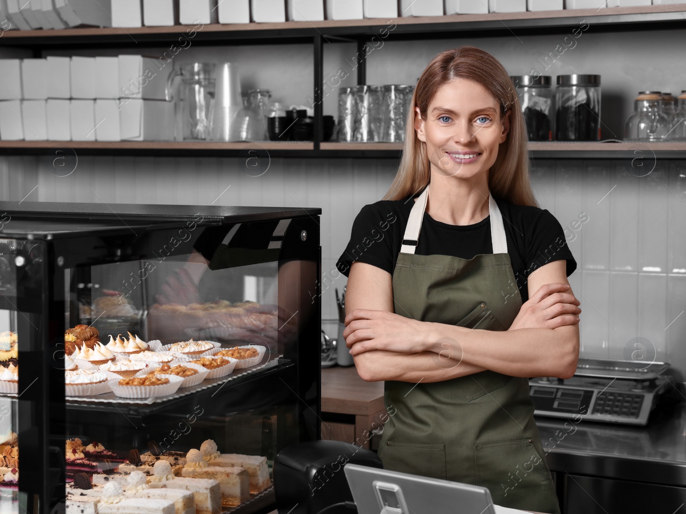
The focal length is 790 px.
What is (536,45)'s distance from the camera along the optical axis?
8.49ft

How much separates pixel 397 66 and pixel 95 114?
110 cm

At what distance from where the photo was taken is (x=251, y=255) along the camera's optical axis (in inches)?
46.8

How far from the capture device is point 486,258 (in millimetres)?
1541

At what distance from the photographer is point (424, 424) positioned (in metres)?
1.51

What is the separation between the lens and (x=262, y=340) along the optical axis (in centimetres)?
124

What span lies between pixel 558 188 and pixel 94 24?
5.75ft

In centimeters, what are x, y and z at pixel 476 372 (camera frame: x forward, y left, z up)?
(145, -25, -21)

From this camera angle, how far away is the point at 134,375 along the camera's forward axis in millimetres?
1058

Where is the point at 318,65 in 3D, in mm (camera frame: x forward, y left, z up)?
(2573, 80, 628)

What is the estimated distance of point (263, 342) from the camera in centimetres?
124

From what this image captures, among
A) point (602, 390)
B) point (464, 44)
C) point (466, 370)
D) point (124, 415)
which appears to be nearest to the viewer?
point (124, 415)

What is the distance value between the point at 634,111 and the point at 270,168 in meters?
1.30

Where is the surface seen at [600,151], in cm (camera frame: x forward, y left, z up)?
(226, -74, 30)

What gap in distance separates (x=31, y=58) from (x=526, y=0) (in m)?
1.99

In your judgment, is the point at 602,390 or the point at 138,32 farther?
the point at 138,32

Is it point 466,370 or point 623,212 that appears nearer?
point 466,370

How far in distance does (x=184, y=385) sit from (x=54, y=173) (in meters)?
2.43

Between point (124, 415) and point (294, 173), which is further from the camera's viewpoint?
point (294, 173)

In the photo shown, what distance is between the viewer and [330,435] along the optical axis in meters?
2.31

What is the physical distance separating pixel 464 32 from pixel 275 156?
743mm

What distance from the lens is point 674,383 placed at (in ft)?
8.17

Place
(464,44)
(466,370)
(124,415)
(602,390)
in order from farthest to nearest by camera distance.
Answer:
(464,44) → (602,390) → (466,370) → (124,415)
